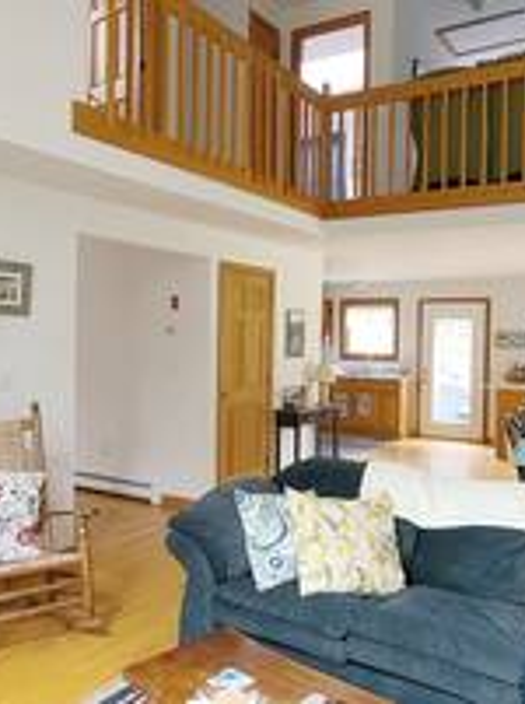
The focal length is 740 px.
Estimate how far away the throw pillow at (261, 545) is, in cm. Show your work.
Edge pixels: (251, 491), (271, 589)
Real size ≈ 39.0 cm
Size in the image = sqrt((271 - 251)^2 + (589 - 491)^2) = 100 px
Distance from the camera = focal length * real size / size in the image = 740 * 39.0 / 100 = 288.6 cm
